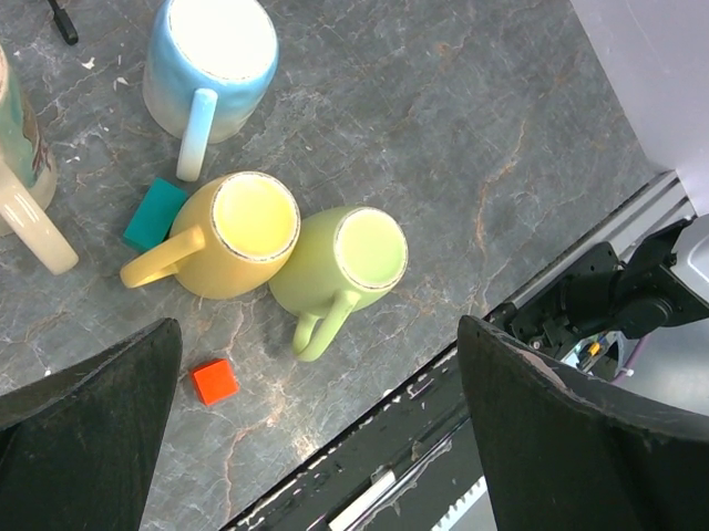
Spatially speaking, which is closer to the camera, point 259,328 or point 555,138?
point 259,328

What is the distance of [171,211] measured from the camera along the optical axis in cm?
33.4

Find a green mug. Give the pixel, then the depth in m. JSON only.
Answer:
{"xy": [345, 257], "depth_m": 0.309}

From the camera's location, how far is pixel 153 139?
1.182 feet

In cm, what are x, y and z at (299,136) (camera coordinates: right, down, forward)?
(-4.9, -11.4, 42.2)

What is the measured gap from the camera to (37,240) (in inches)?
9.82

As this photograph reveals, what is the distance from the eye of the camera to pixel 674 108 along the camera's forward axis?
2.147ft

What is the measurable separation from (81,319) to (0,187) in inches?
4.70

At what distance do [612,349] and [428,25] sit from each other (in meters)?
0.422

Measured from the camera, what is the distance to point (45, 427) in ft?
0.242

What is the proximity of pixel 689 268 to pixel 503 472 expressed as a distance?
372 millimetres

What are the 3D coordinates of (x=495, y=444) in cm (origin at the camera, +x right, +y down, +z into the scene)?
(3.4, 4.4, 12.0)

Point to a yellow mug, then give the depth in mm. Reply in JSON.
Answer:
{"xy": [234, 232], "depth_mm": 275}

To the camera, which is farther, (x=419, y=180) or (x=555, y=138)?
(x=555, y=138)

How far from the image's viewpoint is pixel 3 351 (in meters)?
0.293

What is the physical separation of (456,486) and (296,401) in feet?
0.576

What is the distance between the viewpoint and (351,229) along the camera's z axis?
0.314 m

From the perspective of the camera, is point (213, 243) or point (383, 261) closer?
point (213, 243)

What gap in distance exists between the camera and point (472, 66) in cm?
54.1
